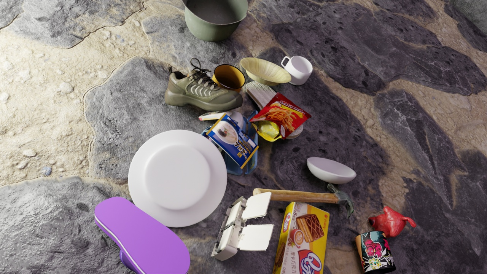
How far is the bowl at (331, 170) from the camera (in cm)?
105.1
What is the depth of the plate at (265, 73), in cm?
121.0
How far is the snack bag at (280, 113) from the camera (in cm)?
105.8
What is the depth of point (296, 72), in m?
1.245
